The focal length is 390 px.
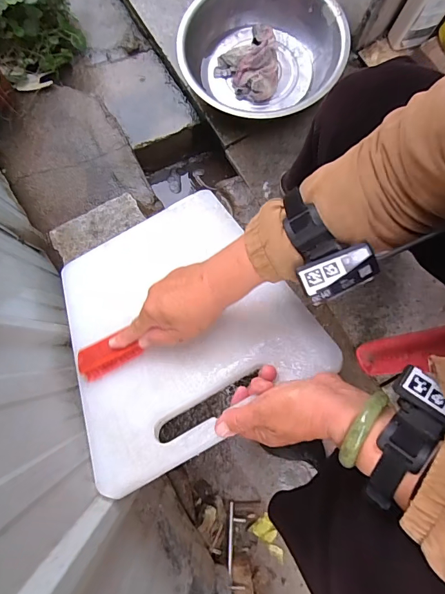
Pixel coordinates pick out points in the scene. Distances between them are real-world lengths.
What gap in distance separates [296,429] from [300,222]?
0.19 m

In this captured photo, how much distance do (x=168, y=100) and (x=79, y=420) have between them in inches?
29.85

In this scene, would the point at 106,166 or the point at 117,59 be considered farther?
the point at 117,59

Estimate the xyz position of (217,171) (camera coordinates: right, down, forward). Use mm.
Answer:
(-17, -339, 1013)

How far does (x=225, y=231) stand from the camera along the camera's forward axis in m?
0.60

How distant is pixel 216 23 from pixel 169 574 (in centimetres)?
100.8

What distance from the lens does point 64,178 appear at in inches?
32.64

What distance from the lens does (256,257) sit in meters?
0.39

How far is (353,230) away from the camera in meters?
0.36

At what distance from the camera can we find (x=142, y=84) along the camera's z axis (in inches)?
35.91

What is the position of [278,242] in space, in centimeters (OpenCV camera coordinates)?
(5.3, -5.5, 38.1)

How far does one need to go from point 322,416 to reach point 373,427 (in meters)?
0.04

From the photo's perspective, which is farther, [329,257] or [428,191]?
[329,257]

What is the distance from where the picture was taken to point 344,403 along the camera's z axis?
374 mm

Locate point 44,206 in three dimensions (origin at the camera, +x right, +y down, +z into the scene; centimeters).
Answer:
(-39.4, -20.2, 82.1)

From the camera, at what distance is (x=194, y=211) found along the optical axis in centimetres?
64.1

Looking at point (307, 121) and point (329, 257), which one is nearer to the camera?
point (329, 257)

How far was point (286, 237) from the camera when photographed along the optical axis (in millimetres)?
380

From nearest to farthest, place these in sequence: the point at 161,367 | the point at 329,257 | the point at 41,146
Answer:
1. the point at 329,257
2. the point at 161,367
3. the point at 41,146

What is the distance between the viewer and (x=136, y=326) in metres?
0.47

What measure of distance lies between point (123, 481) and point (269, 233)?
0.960ft

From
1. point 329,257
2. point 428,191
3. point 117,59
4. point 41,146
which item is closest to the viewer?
point 428,191

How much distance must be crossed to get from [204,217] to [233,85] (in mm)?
434
